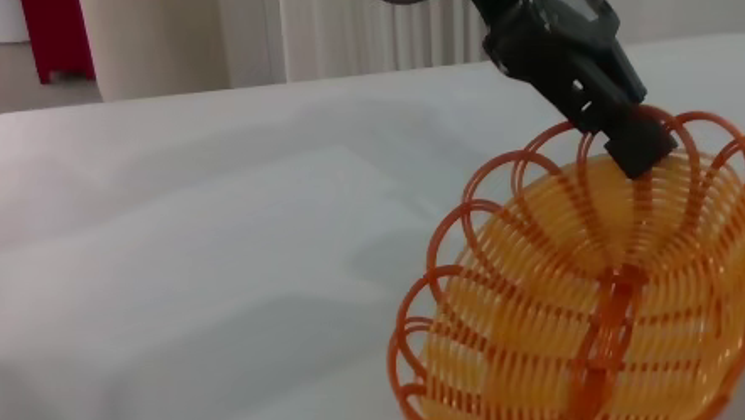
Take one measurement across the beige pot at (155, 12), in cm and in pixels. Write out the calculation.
Actual size ≈ 24.5 cm
Edges: (87, 29), (219, 13)
Size in pixels = √((219 − 87)² + (29 − 13)²) = 133 px
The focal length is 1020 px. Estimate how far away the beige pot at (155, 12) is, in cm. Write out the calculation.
Depth = focal length × actual size / size in pixels = 1020 × 24.5 / 133 = 187.9 cm
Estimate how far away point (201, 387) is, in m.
0.405
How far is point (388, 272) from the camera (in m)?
0.481
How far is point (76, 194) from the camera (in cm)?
57.3
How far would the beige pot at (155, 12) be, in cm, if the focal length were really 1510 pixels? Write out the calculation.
Depth = focal length × actual size / size in pixels = 1510 × 24.5 / 133 = 278.2 cm
